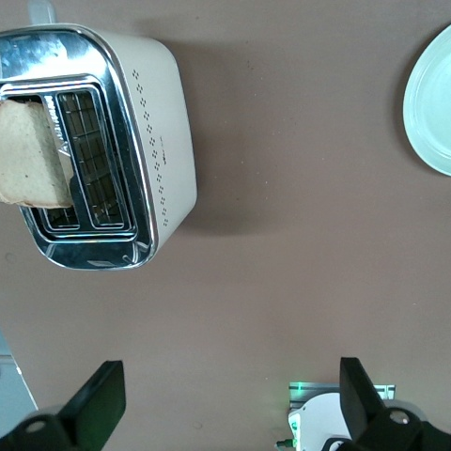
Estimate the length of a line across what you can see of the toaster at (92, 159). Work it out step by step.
True span ≈ 24.6 cm
Edge pixels: (67, 24), (114, 269)
Span in pixels = √((114 − 67)² + (269 − 24)²) = 249 px
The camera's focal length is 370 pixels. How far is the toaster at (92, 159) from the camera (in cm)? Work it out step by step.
Distance from the camera = focal length × true span ÷ span in pixels = 370 × 24.6 ÷ 249 = 36.6 cm
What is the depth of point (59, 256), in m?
0.419
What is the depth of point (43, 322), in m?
0.717
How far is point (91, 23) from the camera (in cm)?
48.1
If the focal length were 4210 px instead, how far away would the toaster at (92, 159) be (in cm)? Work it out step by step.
Distance from the camera = focal length × true span ÷ span in pixels = 4210 × 24.6 ÷ 249 = 415.9 cm
